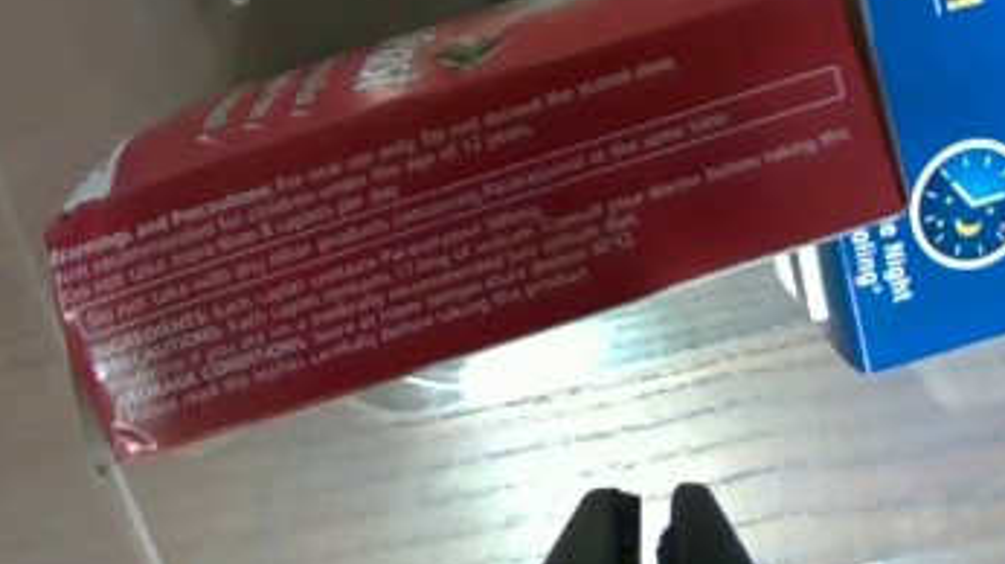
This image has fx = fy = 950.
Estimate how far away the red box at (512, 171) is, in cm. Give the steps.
Physical span: about 8.3 cm
Endpoints: (62, 313), (863, 61)
Span in the image = sqrt((863 - 62)^2 + (313 - 61)^2) = 840 px
Depth = focal length * physical span / span in the image = 950 * 8.3 / 840 = 9.4 cm
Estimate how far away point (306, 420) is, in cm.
18.0
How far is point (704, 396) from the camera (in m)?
0.188
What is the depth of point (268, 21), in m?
0.160
